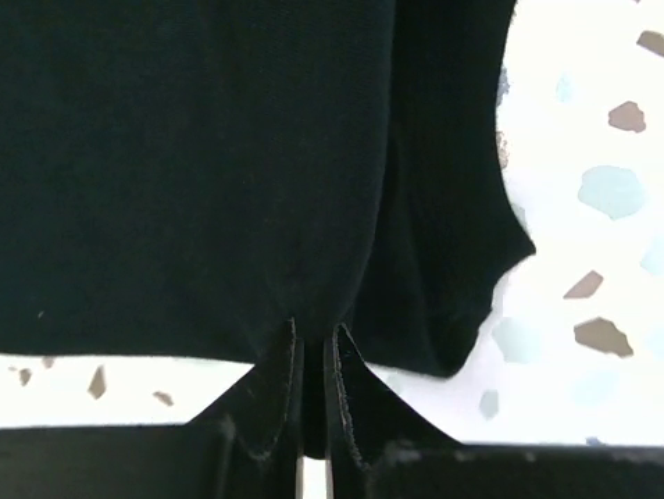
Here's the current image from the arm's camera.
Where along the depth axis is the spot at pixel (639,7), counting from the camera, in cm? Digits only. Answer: 15.5
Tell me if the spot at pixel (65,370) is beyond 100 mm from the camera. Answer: yes
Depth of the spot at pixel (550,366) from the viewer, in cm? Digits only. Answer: 19.1
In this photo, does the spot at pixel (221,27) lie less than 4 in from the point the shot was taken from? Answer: no
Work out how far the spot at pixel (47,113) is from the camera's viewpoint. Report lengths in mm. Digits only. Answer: 199
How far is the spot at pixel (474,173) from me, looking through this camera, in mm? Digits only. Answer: 175
